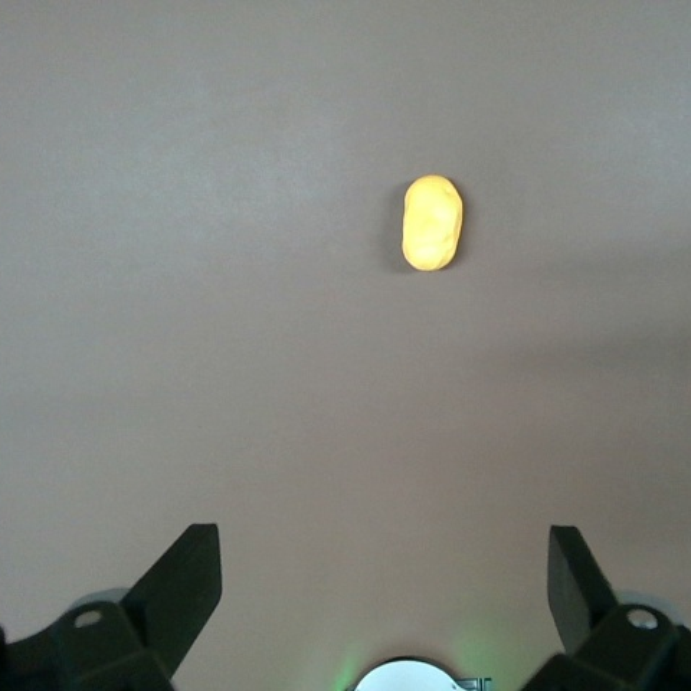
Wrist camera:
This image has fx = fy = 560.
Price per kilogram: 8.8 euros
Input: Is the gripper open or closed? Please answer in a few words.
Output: The gripper is open.
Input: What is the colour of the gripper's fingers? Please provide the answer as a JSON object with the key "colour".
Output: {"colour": "black"}
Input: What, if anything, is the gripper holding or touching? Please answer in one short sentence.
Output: The gripper is not holding or touching any object.
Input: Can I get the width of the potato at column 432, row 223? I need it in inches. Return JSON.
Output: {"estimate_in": 2.3}
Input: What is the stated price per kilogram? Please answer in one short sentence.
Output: The stated price is 8.8 euros per kilogram.
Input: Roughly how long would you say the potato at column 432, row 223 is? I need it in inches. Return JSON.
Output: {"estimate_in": 3.7}
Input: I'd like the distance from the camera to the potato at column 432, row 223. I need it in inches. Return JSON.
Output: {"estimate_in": 21.2}
